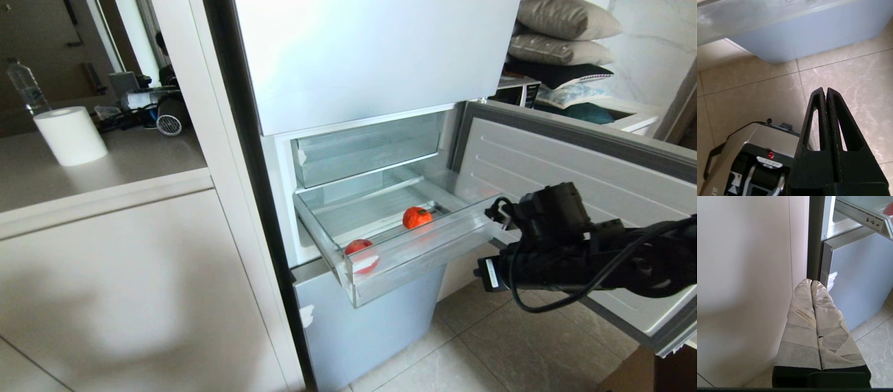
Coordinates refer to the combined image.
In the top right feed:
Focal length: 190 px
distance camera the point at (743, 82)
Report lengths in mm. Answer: 1136 mm
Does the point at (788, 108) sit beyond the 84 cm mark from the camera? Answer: yes
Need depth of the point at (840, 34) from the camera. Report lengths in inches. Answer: 31.3 in
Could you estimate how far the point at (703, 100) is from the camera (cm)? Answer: 119.5 cm
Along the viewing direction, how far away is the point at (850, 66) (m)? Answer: 0.998 m
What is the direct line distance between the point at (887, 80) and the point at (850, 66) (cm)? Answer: 20.8 cm
